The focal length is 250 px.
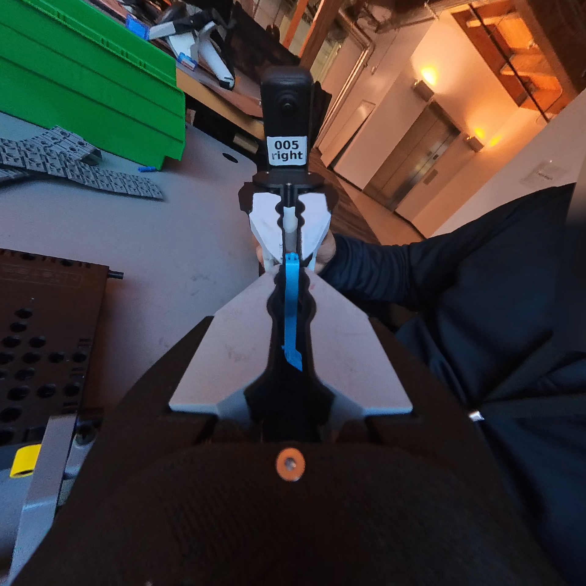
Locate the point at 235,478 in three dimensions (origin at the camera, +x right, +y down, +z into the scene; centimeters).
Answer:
(-1.1, 3.6, 4.8)

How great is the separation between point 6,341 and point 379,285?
0.407m

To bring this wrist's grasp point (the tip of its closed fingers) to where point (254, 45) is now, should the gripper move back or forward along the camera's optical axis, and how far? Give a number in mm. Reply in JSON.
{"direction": "forward", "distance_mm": 1217}

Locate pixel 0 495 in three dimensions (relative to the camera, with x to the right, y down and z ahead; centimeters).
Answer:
(-11.4, 7.9, 9.5)

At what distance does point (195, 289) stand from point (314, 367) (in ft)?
0.579

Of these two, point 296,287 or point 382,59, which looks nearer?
point 296,287

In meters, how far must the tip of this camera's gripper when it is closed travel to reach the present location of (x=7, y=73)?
0.333

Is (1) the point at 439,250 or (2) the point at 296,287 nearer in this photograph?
(2) the point at 296,287

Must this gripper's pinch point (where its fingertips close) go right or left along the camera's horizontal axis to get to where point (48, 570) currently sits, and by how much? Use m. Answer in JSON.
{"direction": "left", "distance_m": 0.040}

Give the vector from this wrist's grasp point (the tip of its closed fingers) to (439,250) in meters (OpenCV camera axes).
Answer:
(0.227, -0.051, 0.228)

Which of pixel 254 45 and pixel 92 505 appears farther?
pixel 254 45

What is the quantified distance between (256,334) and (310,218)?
0.127 m

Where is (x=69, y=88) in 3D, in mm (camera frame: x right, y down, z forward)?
(-224, -205, 246)

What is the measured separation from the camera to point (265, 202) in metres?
0.209

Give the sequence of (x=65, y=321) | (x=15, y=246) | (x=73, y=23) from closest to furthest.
(x=65, y=321), (x=15, y=246), (x=73, y=23)

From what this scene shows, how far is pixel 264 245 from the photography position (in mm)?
173

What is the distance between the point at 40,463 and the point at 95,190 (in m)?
0.249

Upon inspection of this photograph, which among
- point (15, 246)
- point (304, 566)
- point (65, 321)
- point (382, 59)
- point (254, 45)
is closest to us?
point (304, 566)

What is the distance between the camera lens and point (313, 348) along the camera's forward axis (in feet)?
0.266

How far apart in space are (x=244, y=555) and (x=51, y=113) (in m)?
0.400

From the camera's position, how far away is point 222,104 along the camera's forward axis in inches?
20.65

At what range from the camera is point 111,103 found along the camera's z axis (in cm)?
26.3

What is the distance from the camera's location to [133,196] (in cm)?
26.6

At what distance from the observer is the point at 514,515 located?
4.7 cm

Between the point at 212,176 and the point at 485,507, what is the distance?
1.533 ft

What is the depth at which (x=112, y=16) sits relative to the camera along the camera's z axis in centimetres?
48.0

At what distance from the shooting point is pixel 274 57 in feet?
4.708
